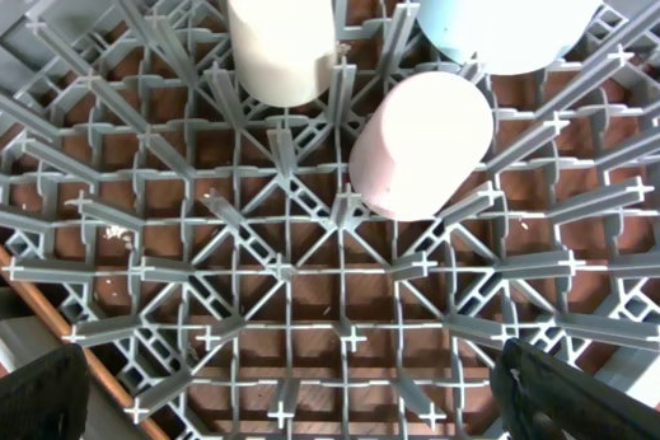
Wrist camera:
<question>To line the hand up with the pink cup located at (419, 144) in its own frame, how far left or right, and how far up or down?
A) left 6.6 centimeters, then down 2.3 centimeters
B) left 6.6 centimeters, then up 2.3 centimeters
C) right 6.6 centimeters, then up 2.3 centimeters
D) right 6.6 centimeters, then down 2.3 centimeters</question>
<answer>C</answer>
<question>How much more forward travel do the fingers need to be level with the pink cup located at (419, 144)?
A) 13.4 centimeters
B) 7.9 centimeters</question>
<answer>A</answer>
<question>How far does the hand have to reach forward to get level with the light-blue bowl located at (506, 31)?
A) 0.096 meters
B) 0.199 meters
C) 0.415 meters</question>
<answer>B</answer>
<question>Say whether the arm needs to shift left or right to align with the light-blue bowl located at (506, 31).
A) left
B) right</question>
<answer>B</answer>
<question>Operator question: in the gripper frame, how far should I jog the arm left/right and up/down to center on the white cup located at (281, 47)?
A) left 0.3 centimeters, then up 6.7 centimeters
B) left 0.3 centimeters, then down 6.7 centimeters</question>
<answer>A</answer>
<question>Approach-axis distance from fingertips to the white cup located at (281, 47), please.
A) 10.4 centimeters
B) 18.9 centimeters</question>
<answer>B</answer>
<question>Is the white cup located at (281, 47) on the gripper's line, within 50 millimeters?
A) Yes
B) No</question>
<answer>B</answer>
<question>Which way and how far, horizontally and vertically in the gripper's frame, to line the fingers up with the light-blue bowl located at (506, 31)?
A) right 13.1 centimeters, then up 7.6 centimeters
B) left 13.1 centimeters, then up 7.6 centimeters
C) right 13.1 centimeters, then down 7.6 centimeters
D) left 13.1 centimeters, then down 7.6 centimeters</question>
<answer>A</answer>
